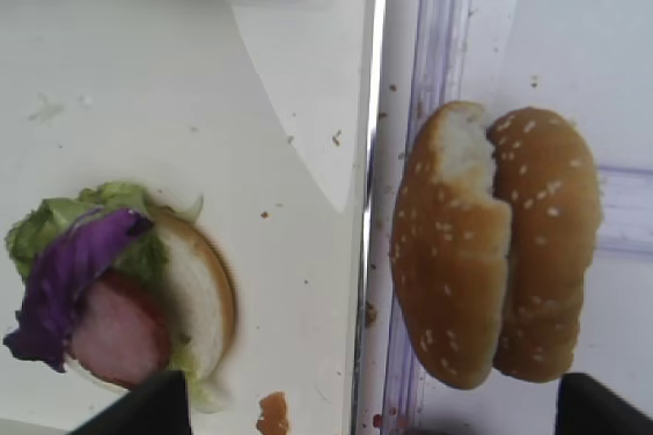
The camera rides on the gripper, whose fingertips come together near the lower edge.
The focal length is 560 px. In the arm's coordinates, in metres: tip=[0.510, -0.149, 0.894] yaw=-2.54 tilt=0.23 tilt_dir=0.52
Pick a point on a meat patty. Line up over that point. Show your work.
Meat patty: pixel (119, 341)
Spot straight below the gripper: (408, 323)
Error right in the image ≈ -0.126 m
Error up in the image ≈ -0.042 m
Image right, in the arm's axes = (cos(yaw), sin(yaw)) = (cos(-2.54), sin(-2.54)) = (-0.824, -0.566)
Image up, in the arm's axes = (-sin(yaw), cos(yaw)) = (0.566, -0.824)
Move = error right × image right + error up × image up = -0.126 × (-0.824, -0.566) + (-0.042) × (0.566, -0.824) = (0.080, 0.106) m
Target = tip + move = (0.510, -0.149) + (0.080, 0.106) = (0.590, -0.043) m
Length of the move = √(0.080² + 0.106²) = 0.133 m
Lined up already (within 0.02 m)? 0.133 ≥ 0.02, so no
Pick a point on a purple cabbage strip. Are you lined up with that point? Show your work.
Purple cabbage strip: pixel (75, 259)
Spot straight below the gripper: (408, 323)
Error right in the image ≈ -0.132 m
Error up in the image ≈ -0.004 m
Image right, in the arm's axes = (cos(yaw), sin(yaw)) = (cos(-2.54), sin(-2.54)) = (-0.824, -0.566)
Image up, in the arm's axes = (-sin(yaw), cos(yaw)) = (0.566, -0.824)
Move = error right × image right + error up × image up = -0.132 × (-0.824, -0.566) + (-0.004) × (0.566, -0.824) = (0.107, 0.078) m
Target = tip + move = (0.510, -0.149) + (0.107, 0.078) = (0.617, -0.071) m
Length of the move = √(0.107² + 0.078²) = 0.132 m
Lined up (within 0.02 m)? 0.132 ≥ 0.02, so no
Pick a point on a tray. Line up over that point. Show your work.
Tray: pixel (142, 91)
Spot straight below the gripper: (408, 323)
Error right in the image ≈ -0.124 m
Error up in the image ≈ 0.055 m
Image right, in the arm's axes = (cos(yaw), sin(yaw)) = (cos(-2.54), sin(-2.54)) = (-0.824, -0.566)
Image up, in the arm's axes = (-sin(yaw), cos(yaw)) = (0.566, -0.824)
Move = error right × image right + error up × image up = -0.124 × (-0.824, -0.566) + 0.055 × (0.566, -0.824) = (0.133, 0.025) m
Target = tip + move = (0.510, -0.149) + (0.133, 0.025) = (0.643, -0.124) m
Length of the move = √(0.133² + 0.025²) = 0.135 m
Lined up already (within 0.02 m)? 0.135 ≥ 0.02, so no
